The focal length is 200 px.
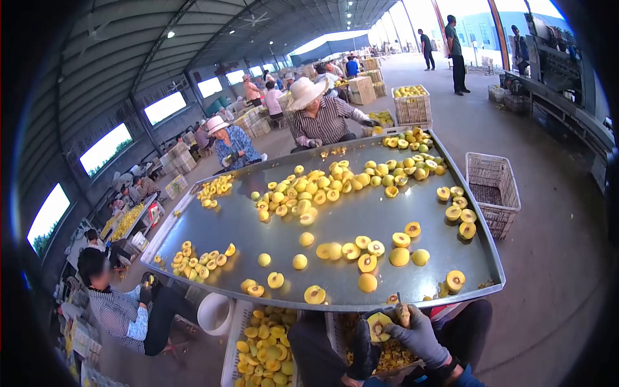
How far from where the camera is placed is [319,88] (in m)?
1.20

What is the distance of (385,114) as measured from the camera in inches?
80.35

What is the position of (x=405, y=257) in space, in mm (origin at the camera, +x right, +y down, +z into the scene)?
(292, 193, 602)

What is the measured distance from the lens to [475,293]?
1.314 ft

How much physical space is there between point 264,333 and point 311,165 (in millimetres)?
1064

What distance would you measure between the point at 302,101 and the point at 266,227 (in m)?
0.86

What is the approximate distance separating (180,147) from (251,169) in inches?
144.26

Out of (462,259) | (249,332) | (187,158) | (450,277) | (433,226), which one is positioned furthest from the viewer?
(187,158)

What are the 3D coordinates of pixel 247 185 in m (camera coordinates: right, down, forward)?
(-0.554, -0.111, 1.477)

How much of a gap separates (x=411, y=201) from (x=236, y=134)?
1.73m

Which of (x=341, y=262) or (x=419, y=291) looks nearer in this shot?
(x=419, y=291)

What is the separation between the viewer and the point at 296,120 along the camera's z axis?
158.7 cm

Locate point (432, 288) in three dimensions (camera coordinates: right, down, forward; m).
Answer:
(0.352, 0.275, 0.498)

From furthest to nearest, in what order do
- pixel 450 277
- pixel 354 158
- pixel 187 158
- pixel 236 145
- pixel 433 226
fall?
pixel 187 158 → pixel 236 145 → pixel 354 158 → pixel 433 226 → pixel 450 277

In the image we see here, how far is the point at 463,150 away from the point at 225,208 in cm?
315.4

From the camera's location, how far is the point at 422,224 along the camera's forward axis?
2.263 ft

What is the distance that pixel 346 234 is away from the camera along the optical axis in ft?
2.53

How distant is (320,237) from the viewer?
2.687ft

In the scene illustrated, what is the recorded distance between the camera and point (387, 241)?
683mm

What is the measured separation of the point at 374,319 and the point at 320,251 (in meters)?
0.42

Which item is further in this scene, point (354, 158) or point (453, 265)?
point (354, 158)

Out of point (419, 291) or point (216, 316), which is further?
point (216, 316)

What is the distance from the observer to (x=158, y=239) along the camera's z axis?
137.5 centimetres
